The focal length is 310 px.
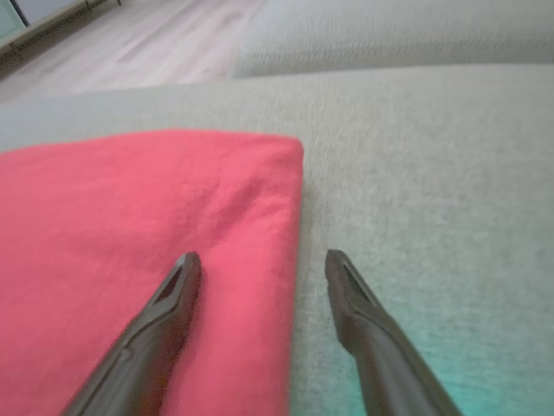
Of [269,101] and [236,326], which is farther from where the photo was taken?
[269,101]

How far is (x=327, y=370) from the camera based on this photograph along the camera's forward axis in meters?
0.093

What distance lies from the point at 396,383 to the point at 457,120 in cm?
16.3

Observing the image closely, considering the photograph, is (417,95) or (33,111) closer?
(417,95)

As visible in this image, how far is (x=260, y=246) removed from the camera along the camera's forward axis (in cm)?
10.6

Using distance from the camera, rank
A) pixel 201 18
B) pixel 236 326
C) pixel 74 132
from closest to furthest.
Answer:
pixel 236 326
pixel 74 132
pixel 201 18

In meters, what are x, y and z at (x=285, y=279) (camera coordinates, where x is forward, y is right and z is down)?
(0.098, 0.003, 0.023)

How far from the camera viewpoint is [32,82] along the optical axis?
1.566 m

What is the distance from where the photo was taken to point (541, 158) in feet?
0.487

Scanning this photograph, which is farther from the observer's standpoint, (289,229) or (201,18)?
(201,18)

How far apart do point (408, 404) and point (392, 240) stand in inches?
2.84

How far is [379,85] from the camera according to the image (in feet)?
0.757

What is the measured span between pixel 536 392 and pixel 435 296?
0.118 feet

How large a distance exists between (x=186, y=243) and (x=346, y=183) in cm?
8.0

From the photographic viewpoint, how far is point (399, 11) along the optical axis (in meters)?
0.398

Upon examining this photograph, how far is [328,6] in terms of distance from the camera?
0.439m

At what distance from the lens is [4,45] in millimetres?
1666

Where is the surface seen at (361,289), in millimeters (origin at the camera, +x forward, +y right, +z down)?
(90, 25, 24)

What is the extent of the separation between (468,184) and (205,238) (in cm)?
11.4

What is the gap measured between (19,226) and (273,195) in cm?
9.8

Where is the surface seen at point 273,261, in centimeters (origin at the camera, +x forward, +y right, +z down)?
(10.1, -0.1, 1.8)

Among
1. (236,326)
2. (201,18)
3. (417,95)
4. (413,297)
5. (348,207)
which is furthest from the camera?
(201,18)

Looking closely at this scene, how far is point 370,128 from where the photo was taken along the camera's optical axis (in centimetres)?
18.4
